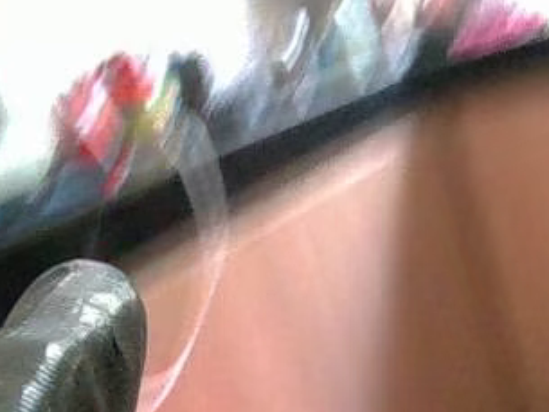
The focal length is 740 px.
Determine whether pixel 96,393 is positioned at a distance of less than 12 centimetres from the camera. (yes/no)
yes
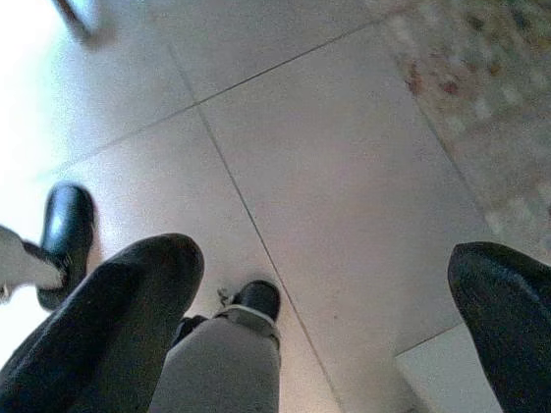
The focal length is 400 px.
Determine whether the floor tiles at 346,178 is positioned at a distance of less than 140 centimetres from the camera. (yes/no)
yes
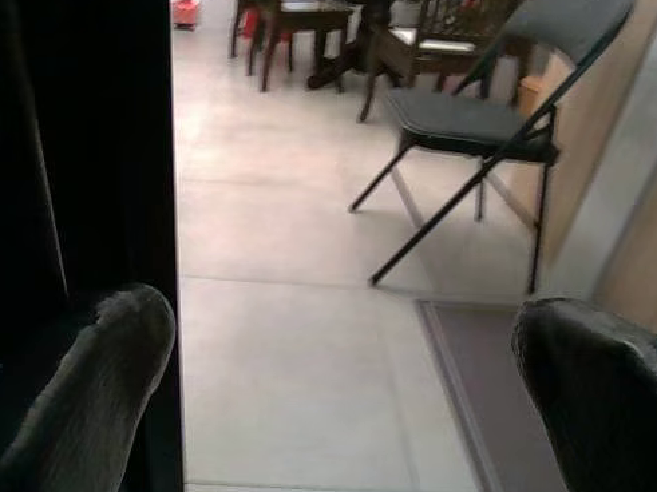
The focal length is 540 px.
Determine whether pixel 97,488 is positioned at a distance of less than 5 centimetres from the camera. (yes/no)
no
